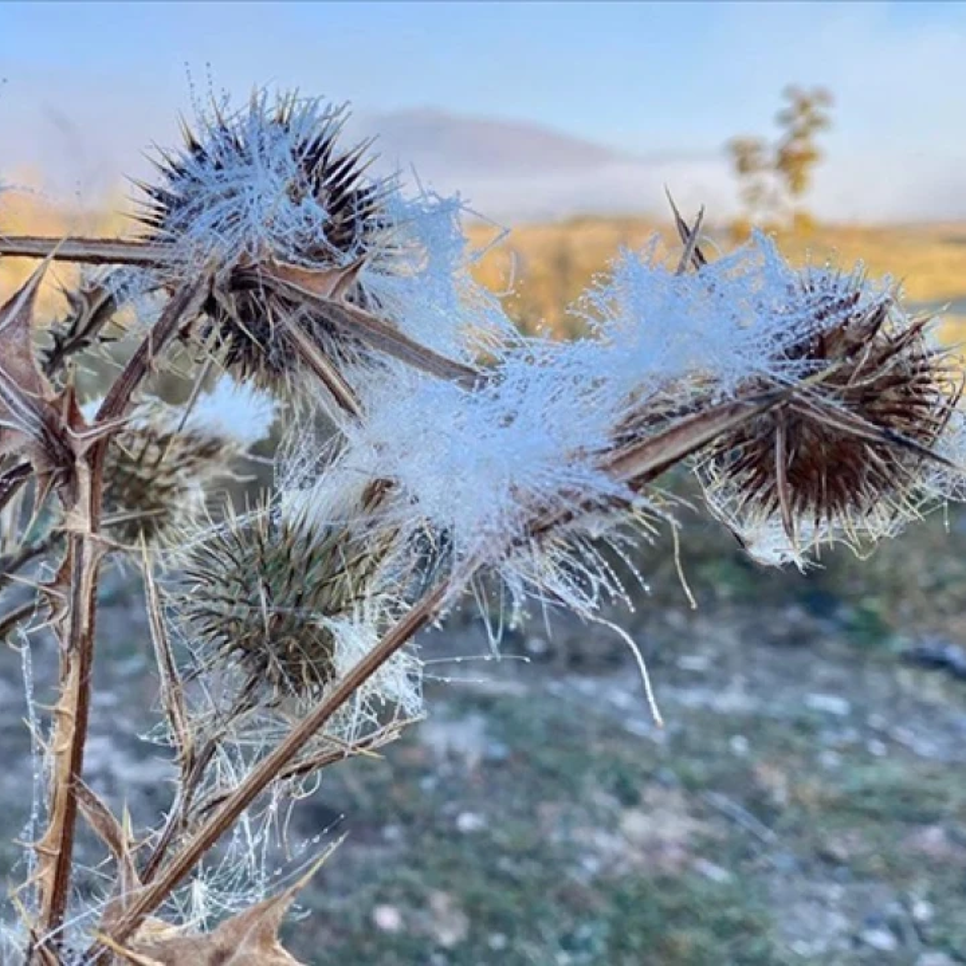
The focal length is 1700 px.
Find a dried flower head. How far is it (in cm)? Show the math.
Position in the image: (848, 428)
Edge pixels: (749, 545), (930, 322)
Size in the image = sqrt((930 - 749)^2 + (545 - 322)^2) = 287 px
True size: about 4.3 cm
Depth = focal length * true size / size in the image = 1700 * 4.3 / 287 = 25.5 cm
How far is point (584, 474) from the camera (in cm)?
23.3
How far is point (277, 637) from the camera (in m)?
0.318
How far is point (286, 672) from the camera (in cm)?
32.0
